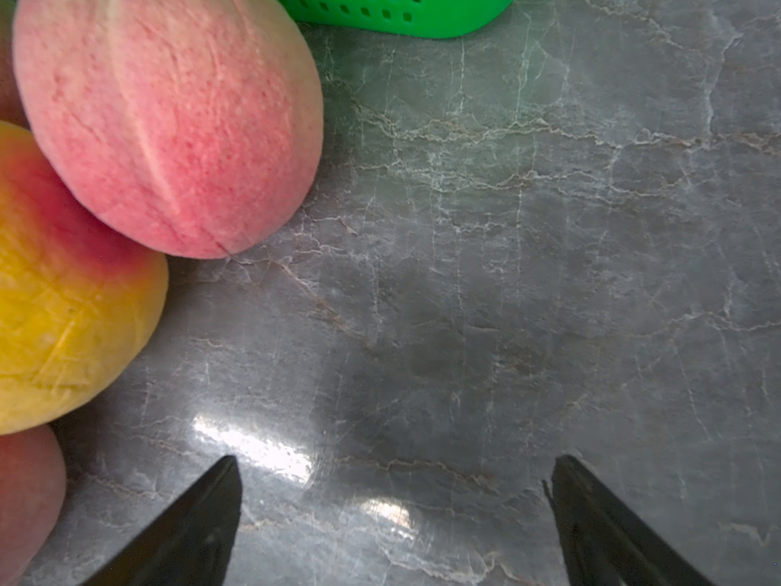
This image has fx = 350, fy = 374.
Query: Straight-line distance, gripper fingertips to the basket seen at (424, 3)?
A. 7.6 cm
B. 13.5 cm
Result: B
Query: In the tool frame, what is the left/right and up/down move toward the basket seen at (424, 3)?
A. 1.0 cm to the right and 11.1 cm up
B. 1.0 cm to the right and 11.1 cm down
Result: A
